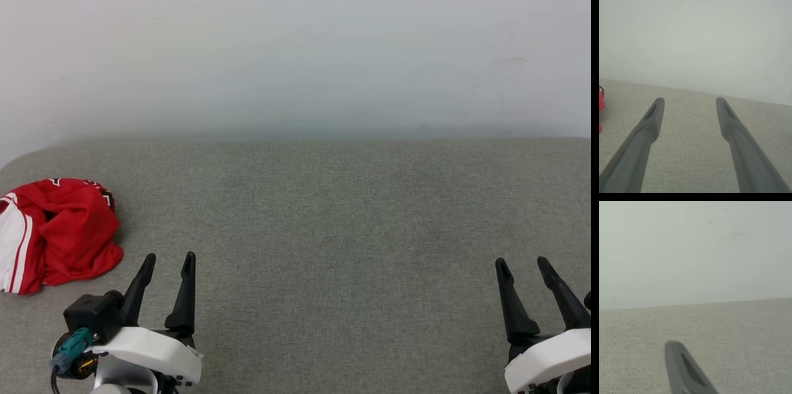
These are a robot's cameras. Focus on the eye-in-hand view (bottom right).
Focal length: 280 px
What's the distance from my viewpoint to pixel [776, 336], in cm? I'd say 39.2 cm.
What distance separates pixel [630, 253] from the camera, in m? Maybe 0.593 m.
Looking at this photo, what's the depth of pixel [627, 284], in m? The camera is 0.621 m from pixel [627, 284].
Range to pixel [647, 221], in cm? That's 57.2 cm.
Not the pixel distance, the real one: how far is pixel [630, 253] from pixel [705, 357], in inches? I'd say 13.3 in.
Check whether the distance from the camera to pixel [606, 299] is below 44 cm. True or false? false
